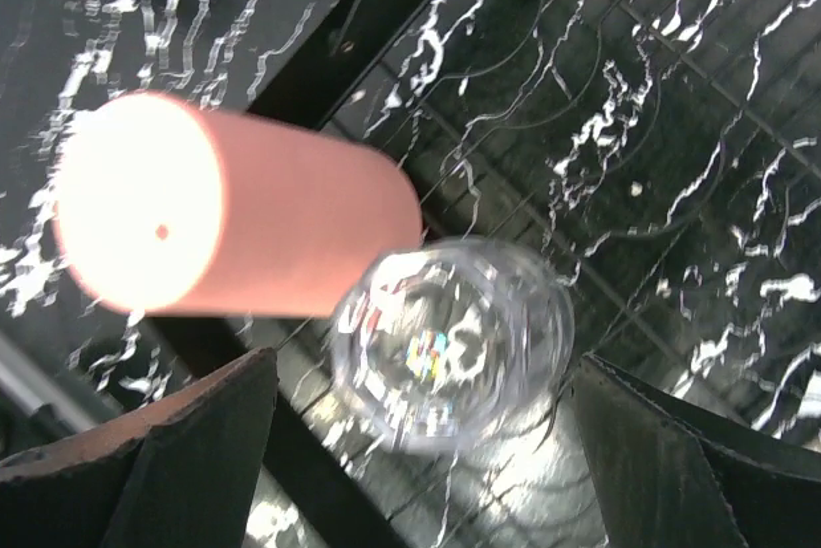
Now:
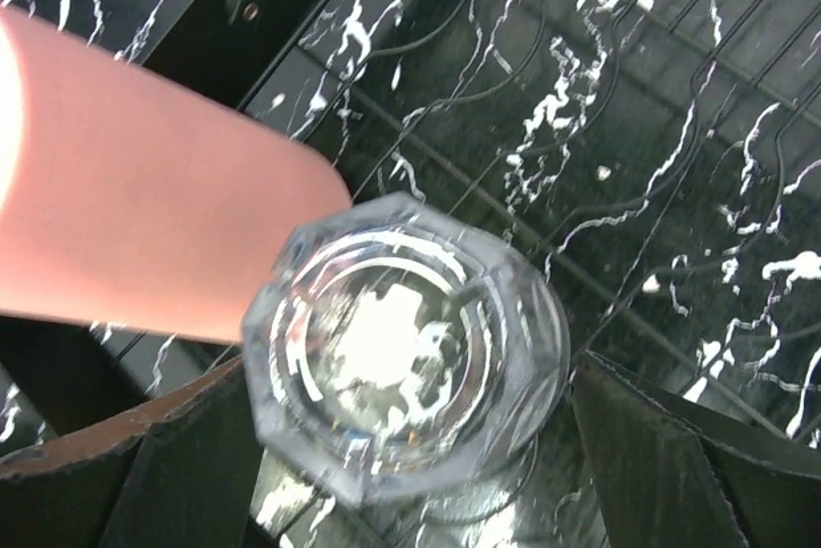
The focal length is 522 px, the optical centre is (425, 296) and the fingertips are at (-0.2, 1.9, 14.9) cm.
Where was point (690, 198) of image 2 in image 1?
[708, 219]
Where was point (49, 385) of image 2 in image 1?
[189, 339]
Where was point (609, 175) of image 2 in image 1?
[640, 192]
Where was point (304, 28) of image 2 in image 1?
[388, 46]
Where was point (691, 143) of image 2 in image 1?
[717, 171]
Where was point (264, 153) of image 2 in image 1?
[353, 176]
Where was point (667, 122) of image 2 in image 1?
[698, 150]
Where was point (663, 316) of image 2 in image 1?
[670, 318]
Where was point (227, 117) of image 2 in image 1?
[327, 146]
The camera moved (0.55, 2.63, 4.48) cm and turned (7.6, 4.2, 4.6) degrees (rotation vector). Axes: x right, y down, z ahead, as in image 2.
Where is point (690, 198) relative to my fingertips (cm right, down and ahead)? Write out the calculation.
Same point in image 1: (708, 219)
Lens distortion: small
With the camera's turn undone = (708, 219) rotated by (-7.6, -4.2, -4.6) degrees = (653, 270)
Shift in y = 270 - 198 = 72 px
Pixels from centre = 270 - 296 = -26 px
Depth = (focal length * move down - pixels from centre * move ahead) / shift = (522 * 2.63 - (-26) * 4.48) / 72 = (1372.86 - (-116.48)) / 72 = 1489.34 / 72 = 20.7 cm
Right of the camera = (x - centre x) * depth / focal length = (690 - 425) * 20.7 / 522 = 10.5 cm
Down from the camera = (y - centre y) * depth / focal length = (198 - 296) * 20.7 / 522 = -3.9 cm
From the fingertips = (right, down, depth) - fingertips = (10.5, -3.9, 20.7) - (-0.2, 1.9, 14.9) = (10.7, -5.8, 5.8) cm
Would closing now pinch that exact spot? no
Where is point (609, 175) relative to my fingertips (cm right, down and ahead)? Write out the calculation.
Same point in image 1: (640, 192)
Lens distortion: small
With the camera's turn undone = (640, 192) rotated by (-7.6, -4.2, -4.6) degrees = (587, 250)
Shift in y = 250 - 175 = 75 px
Pixels from centre = 250 - 296 = -46 px
Depth = (focal length * move down - pixels from centre * move ahead) / shift = (522 * 2.63 - (-46) * 4.48) / 75 = (1372.86 - (-206.08)) / 75 = 1578.94 / 75 = 21.1 cm
Right of the camera = (x - centre x) * depth / focal length = (609 - 425) * 21.1 / 522 = 7.4 cm
Down from the camera = (y - centre y) * depth / focal length = (175 - 296) * 21.1 / 522 = -4.9 cm
From the fingertips = (right, down, depth) - fingertips = (7.4, -4.9, 21.1) - (-0.2, 1.9, 14.9) = (7.6, -6.8, 6.2) cm
Would closing now pinch that exact spot? no
